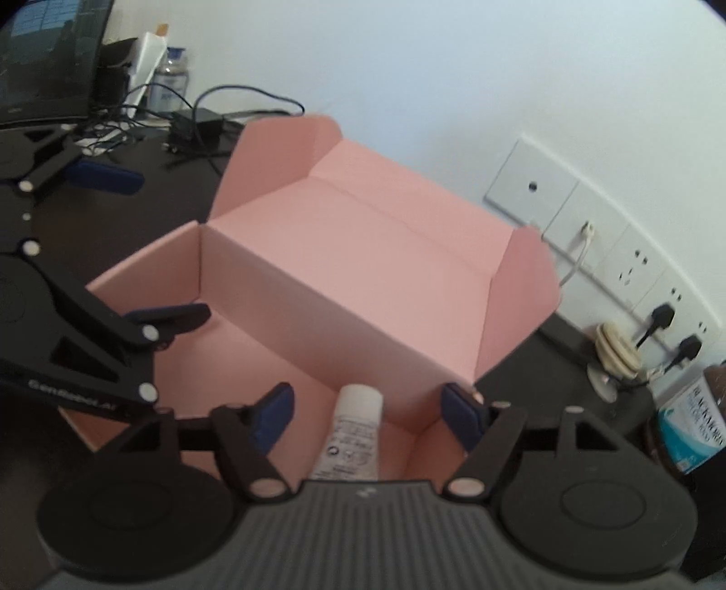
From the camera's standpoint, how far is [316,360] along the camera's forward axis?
18.3cm

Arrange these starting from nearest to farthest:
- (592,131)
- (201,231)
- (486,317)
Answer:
(201,231)
(486,317)
(592,131)

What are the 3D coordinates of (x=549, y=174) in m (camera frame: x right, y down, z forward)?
(0.215, -0.156, 0.327)

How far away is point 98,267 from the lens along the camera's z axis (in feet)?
0.60

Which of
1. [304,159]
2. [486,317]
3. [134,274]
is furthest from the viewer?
[304,159]

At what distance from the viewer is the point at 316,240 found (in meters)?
0.19

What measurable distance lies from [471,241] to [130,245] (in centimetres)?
26.2

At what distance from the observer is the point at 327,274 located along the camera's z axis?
171mm

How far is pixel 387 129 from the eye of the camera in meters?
0.39

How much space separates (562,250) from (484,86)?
22.1cm

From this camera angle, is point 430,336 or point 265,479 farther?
point 430,336

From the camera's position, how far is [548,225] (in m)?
0.36

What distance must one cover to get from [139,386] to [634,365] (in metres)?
0.48

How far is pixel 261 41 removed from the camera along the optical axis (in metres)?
0.37

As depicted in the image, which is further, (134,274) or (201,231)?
(201,231)

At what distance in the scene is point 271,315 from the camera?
0.18 metres

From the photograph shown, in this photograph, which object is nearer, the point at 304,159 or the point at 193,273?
the point at 193,273

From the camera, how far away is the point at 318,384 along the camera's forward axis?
191 mm

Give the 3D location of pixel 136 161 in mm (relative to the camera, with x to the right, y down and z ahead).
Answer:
(-258, -167, 289)

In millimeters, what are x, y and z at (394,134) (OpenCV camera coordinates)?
(38, -221, 384)

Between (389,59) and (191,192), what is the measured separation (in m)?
0.28

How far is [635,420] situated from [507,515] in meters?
0.41

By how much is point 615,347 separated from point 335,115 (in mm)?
471
